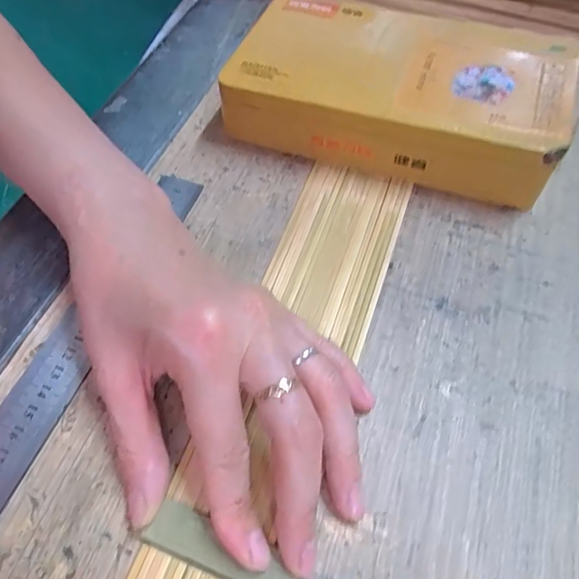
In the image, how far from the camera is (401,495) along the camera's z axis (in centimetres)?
18.8

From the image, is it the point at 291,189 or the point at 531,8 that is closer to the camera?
the point at 291,189

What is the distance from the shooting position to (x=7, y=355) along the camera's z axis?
0.21 m

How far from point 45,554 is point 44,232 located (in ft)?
0.51

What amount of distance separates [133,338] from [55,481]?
0.233ft

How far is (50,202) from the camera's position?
0.22 meters

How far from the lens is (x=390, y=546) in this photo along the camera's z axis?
0.18 meters

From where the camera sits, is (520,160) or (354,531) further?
(520,160)

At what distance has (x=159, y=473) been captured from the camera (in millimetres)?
174

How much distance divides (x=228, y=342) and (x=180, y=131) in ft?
0.62

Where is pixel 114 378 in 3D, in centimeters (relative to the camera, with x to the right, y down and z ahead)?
(-6.7, 3.4, 17.9)

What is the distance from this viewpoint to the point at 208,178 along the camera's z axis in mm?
284

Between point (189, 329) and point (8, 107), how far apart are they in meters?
0.17

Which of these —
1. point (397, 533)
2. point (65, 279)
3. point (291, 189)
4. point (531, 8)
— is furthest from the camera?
point (531, 8)

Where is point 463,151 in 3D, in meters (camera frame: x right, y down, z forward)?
(0.086, -0.069, 0.254)

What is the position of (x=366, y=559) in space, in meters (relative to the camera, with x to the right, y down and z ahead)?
(0.027, 0.097, 0.175)

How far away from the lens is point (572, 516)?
7.33 inches

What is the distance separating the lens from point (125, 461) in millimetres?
175

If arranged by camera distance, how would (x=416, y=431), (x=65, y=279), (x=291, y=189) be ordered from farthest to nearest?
(x=291, y=189) > (x=65, y=279) > (x=416, y=431)

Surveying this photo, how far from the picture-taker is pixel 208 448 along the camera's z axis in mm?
163

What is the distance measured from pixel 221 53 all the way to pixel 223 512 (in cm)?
31.5

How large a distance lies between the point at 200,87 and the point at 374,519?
0.921 ft

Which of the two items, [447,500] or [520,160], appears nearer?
[447,500]
